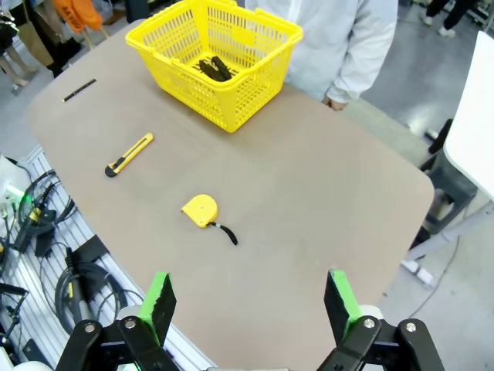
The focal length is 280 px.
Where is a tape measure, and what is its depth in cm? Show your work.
Location: (199, 211)
Edge pixels: (191, 198), (237, 244)
Size in pixels = √((237 − 191)² + (244 − 198)²) = 65 px
True size ≈ 12.7 cm
Depth = focal length × true size / size in pixels = 280 × 12.7 / 65 = 54.7 cm
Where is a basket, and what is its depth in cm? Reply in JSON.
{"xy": [217, 54], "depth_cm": 74.6}
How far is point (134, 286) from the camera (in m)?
0.632
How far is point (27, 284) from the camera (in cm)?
63.1
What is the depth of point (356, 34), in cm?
57.8
